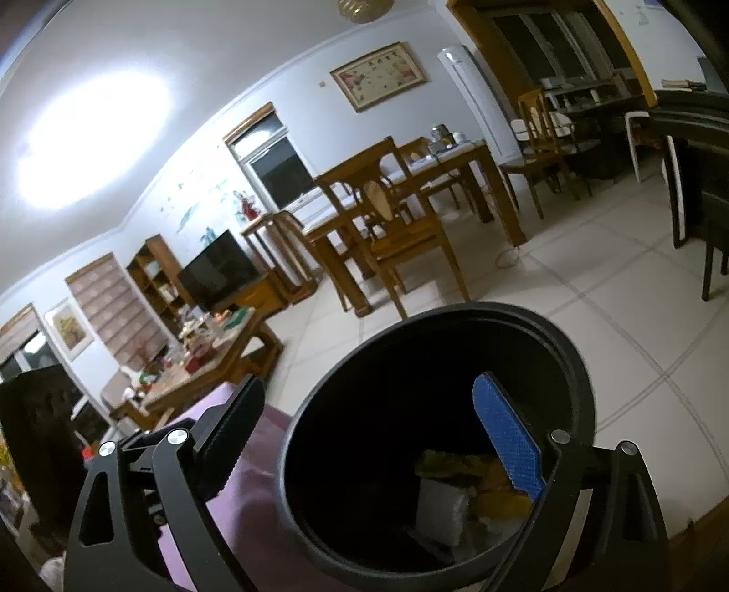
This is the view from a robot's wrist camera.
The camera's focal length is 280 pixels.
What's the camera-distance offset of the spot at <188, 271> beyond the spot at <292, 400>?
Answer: approx. 1.87 metres
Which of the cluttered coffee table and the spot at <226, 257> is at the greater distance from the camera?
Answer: the spot at <226, 257>
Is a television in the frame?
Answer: yes
